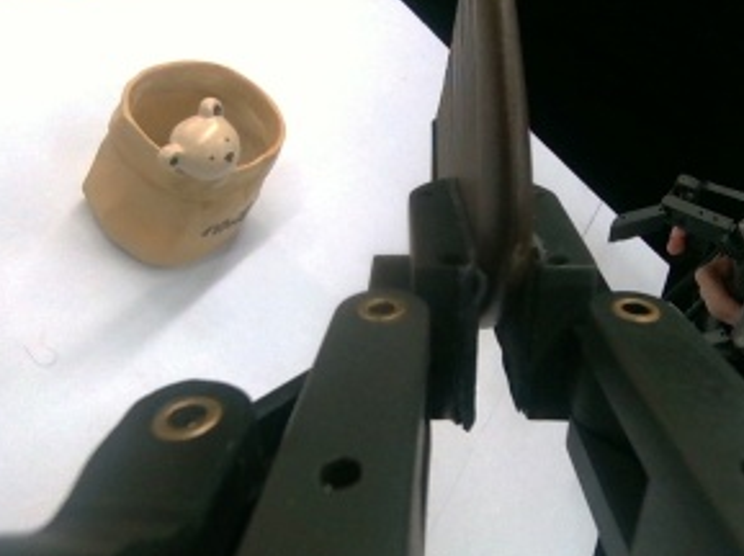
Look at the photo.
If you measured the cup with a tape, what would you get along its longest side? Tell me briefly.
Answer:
Somewhere around 0.106 metres.
